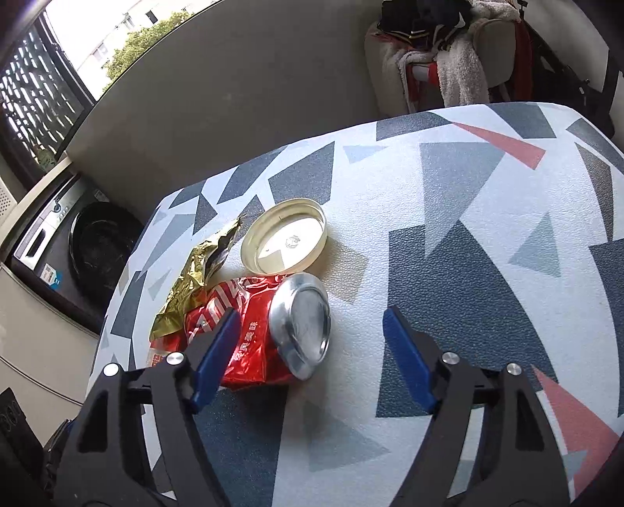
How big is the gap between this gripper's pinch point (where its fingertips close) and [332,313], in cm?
4.3

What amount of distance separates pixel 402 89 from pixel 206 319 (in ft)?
3.11

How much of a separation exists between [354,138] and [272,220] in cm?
16.7

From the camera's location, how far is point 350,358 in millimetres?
143

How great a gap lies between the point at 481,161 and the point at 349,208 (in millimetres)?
148

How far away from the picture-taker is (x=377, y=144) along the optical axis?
274 millimetres

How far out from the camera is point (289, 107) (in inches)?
35.14

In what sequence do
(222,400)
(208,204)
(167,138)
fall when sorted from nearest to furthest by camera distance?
(222,400) → (208,204) → (167,138)

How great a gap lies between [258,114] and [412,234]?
3.096 feet

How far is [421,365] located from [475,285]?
0.09 m

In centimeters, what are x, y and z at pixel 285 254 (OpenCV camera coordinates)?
(-2.5, 0.4, 22.6)

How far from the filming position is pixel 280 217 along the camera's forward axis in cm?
25.4

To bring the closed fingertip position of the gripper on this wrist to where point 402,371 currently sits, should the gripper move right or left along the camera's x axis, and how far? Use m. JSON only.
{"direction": "right", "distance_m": 0.036}

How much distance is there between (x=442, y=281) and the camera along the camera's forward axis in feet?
0.47

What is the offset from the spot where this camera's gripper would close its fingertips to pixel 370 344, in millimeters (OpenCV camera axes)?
(36, 25, 14)

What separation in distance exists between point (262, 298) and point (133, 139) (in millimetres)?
1048

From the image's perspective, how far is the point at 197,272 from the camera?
7.09 inches

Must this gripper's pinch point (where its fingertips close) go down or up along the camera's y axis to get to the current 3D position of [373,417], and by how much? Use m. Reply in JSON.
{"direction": "down", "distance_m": 0.063}

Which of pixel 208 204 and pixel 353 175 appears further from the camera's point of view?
pixel 208 204

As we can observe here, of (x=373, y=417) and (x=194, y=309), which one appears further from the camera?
(x=194, y=309)

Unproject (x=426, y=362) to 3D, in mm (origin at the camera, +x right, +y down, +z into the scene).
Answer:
(41, 40, 72)

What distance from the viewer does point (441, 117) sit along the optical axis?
10.08 inches

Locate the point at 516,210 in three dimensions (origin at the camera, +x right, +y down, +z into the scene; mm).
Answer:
(167, -33, 141)

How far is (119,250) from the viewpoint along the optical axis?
0.80 metres

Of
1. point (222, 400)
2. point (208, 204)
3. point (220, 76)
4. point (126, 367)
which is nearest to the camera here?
point (222, 400)

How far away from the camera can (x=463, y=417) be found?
0.146ft

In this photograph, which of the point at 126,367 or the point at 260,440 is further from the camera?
the point at 126,367
